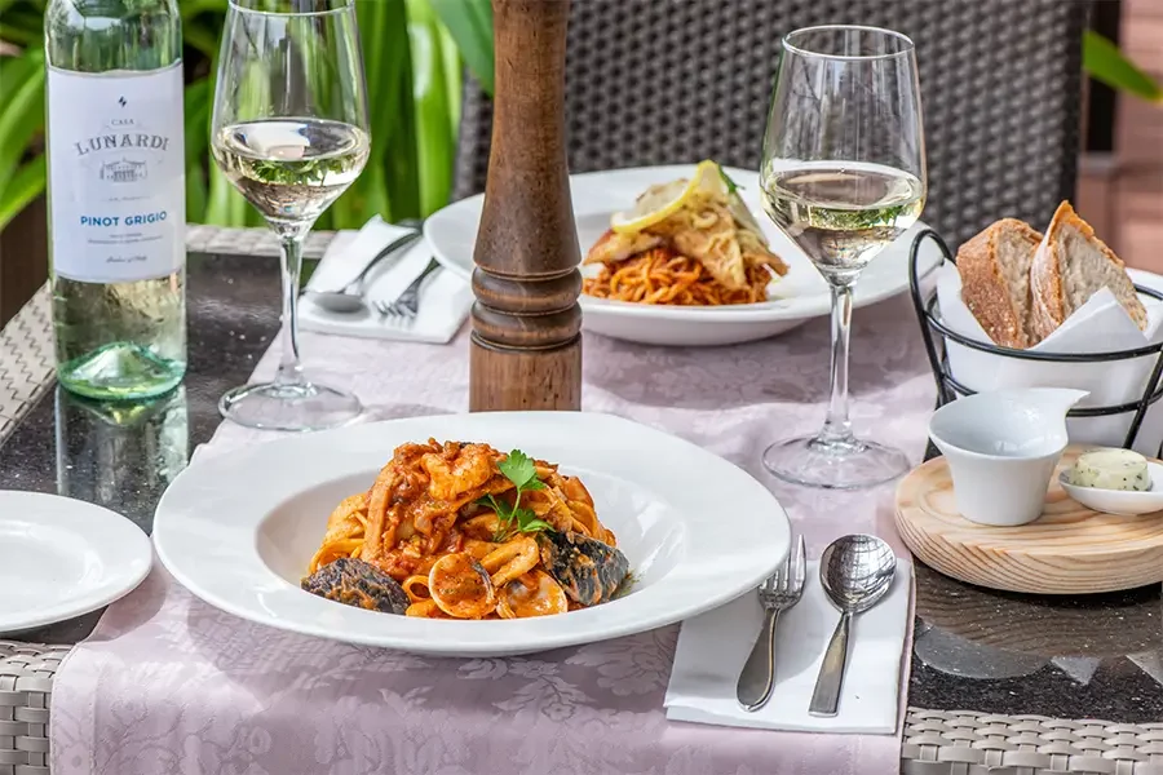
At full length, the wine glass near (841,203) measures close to 22.2 cm.
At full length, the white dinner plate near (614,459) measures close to 28.6 cm.
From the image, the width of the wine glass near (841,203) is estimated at 7.7 cm.
